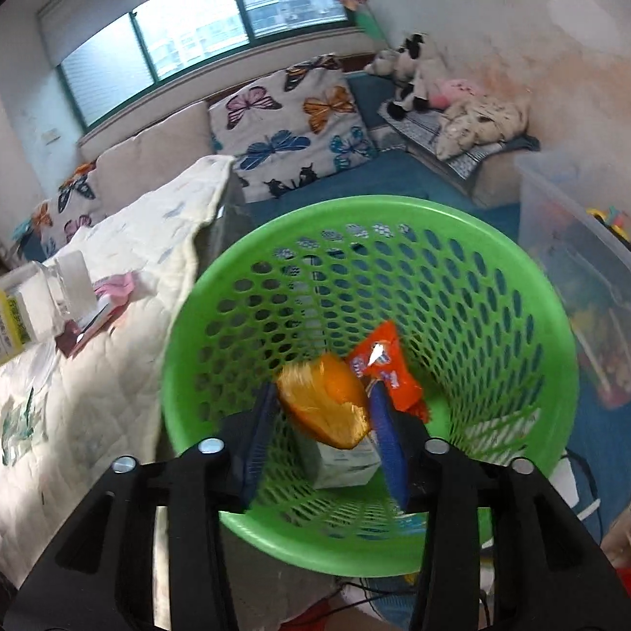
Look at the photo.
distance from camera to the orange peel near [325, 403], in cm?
It's about 12.4 centimetres away.
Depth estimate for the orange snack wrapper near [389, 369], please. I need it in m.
0.328 metres, roughly.
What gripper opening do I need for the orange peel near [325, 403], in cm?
Somewhere near 3.4 centimetres.
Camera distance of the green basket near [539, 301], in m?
About 0.162 metres from the camera.
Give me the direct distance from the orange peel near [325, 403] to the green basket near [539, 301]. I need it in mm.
~155 millimetres
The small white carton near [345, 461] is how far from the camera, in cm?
26.5 centimetres or so.
